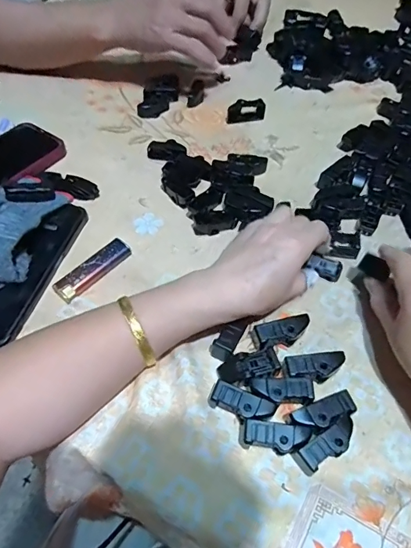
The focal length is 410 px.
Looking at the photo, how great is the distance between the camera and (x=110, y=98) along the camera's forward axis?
564 millimetres

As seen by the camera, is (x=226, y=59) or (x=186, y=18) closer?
(x=186, y=18)

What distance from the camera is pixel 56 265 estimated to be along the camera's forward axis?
1.296 ft

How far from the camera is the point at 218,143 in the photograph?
51.3cm

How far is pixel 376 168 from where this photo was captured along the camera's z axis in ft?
1.525

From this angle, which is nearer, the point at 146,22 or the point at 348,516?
the point at 348,516

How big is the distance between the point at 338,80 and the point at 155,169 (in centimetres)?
31.3

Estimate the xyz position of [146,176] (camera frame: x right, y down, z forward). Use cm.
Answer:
(-6.8, -11.3, 47.2)

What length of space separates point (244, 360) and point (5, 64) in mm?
573

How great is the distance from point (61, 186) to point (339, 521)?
15.41 inches

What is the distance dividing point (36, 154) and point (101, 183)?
3.33 inches

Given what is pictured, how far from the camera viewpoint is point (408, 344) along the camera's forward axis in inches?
11.63

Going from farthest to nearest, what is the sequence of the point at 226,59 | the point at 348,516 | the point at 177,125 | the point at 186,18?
the point at 226,59 > the point at 177,125 > the point at 186,18 > the point at 348,516

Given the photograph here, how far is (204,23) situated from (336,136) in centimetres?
21.2

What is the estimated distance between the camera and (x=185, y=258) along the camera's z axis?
16.04 inches

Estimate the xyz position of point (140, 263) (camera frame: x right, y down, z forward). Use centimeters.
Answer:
(-6.4, -1.0, 40.4)

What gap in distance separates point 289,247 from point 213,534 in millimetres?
217

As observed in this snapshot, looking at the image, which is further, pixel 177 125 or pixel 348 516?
pixel 177 125

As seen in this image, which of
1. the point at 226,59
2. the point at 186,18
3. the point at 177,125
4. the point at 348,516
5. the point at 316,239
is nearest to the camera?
the point at 348,516

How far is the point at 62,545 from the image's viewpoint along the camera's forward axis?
19.35 inches

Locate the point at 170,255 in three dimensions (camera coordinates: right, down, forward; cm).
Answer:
(-3.5, -1.9, 40.9)

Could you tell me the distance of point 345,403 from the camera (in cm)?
30.8

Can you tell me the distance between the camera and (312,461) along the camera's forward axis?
0.285m
